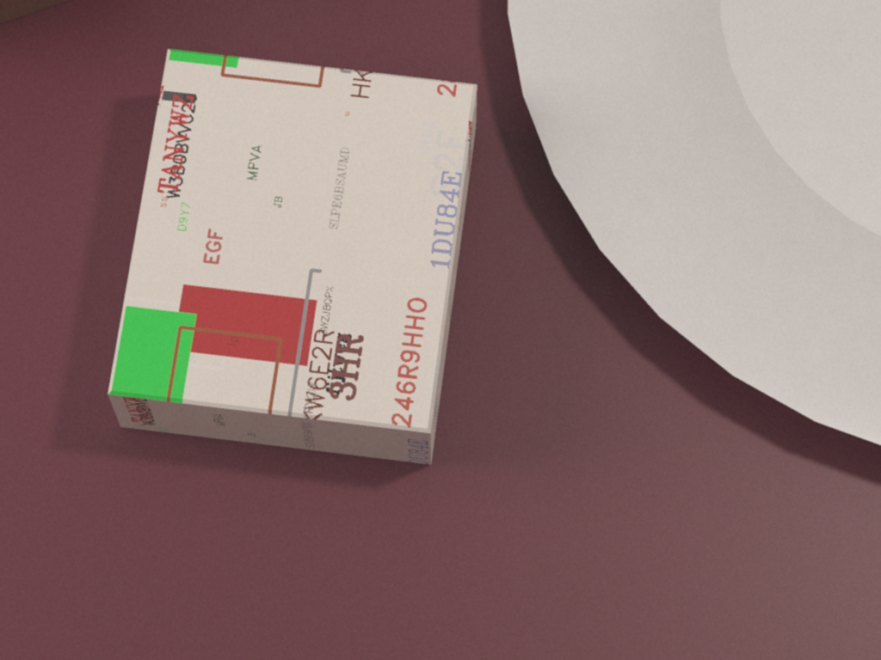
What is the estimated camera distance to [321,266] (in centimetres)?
63.8

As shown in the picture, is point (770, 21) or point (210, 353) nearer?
point (210, 353)

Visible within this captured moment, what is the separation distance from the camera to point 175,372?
63.0 cm

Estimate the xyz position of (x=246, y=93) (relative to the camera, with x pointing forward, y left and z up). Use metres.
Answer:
(0.653, 0.047, 0.057)

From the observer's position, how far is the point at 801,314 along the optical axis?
0.651 meters

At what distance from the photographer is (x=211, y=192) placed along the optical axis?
0.644 m

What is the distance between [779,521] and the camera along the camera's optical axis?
647 mm

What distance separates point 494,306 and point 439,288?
3.2 centimetres

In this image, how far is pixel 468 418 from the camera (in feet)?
2.151

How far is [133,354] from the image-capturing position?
0.631 metres

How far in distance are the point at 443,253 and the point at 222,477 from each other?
0.077m

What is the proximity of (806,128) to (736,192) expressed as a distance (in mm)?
27

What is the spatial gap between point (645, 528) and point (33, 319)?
6.23 inches

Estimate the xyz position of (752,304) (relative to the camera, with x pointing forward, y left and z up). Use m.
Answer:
(0.651, -0.075, 0.006)

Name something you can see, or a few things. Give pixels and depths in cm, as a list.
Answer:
- box (296,257): 63.9 cm

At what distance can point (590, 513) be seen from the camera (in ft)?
2.126

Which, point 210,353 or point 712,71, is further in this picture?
point 712,71
